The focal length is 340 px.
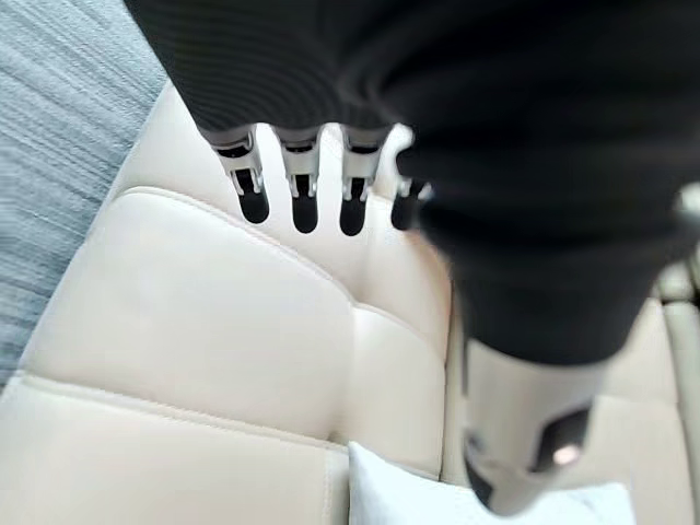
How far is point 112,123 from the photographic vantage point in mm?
576

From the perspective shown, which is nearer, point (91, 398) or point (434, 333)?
point (91, 398)

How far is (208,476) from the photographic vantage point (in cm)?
26.8

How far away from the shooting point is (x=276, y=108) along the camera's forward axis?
82mm

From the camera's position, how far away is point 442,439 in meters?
0.534

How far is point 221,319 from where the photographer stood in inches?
11.67

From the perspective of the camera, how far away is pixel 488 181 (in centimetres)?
5.2

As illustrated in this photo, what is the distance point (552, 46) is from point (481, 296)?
37mm

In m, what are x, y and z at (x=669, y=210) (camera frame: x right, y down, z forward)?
(0.044, -0.010, 0.047)

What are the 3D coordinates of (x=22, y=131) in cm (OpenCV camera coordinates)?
(-48.4, -22.2, 49.3)

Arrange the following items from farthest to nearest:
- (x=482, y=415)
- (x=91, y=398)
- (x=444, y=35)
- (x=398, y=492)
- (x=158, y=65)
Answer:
(x=158, y=65) → (x=398, y=492) → (x=91, y=398) → (x=482, y=415) → (x=444, y=35)

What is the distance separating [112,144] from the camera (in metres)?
0.574

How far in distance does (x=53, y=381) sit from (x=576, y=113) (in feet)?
1.085

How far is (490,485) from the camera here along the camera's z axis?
74 millimetres

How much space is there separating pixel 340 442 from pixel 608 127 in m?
0.386

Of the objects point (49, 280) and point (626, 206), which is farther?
point (49, 280)

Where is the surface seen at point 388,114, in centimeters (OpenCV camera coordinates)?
(0.6, -3.2, 6.4)

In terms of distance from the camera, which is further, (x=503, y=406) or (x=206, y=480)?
(x=206, y=480)

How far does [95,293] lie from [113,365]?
65 millimetres

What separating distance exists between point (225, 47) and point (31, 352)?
0.325m

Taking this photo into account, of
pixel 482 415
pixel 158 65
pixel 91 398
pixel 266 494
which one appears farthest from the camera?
pixel 158 65

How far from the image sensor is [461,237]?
0.194 ft
